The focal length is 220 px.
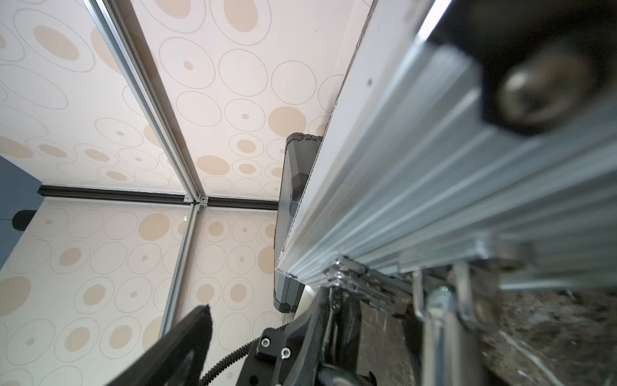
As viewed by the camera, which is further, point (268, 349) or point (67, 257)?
point (67, 257)

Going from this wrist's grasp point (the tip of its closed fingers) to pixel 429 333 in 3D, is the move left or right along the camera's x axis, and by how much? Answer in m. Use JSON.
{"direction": "right", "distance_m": 0.031}

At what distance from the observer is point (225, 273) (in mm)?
809

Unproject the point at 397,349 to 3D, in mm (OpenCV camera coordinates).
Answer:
(92, 148, 216)

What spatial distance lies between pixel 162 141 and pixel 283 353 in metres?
0.611

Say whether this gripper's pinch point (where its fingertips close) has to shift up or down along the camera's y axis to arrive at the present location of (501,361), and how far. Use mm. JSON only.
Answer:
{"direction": "down", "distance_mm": 42}

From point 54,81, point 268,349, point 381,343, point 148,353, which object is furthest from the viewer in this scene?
point 54,81

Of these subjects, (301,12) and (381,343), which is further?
(301,12)

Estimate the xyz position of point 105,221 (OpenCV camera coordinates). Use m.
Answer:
(-0.751, 0.105, 0.804)

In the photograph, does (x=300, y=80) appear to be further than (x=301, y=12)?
Yes

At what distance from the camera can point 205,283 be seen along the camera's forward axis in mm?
782

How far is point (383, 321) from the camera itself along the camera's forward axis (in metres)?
0.244

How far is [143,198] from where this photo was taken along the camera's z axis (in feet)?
2.785

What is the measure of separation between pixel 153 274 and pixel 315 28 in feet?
2.830

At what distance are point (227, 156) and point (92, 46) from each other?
0.362 metres

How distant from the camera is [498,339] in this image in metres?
0.128

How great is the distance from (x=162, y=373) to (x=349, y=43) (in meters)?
0.502

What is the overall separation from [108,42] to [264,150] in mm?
396

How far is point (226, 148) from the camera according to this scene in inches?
26.51

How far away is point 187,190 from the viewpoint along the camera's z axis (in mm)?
786

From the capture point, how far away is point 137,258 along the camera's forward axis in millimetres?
772

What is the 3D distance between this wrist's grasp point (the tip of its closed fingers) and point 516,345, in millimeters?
122

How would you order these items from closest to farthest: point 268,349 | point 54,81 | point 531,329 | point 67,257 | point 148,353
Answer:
1. point 148,353
2. point 531,329
3. point 268,349
4. point 54,81
5. point 67,257

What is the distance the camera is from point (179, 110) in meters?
0.547

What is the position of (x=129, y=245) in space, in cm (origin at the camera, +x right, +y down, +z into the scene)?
(-64.8, 18.3, 78.4)

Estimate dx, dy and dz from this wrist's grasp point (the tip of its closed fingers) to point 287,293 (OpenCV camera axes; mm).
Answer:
(-41, 143, 344)

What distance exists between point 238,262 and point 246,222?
0.515ft
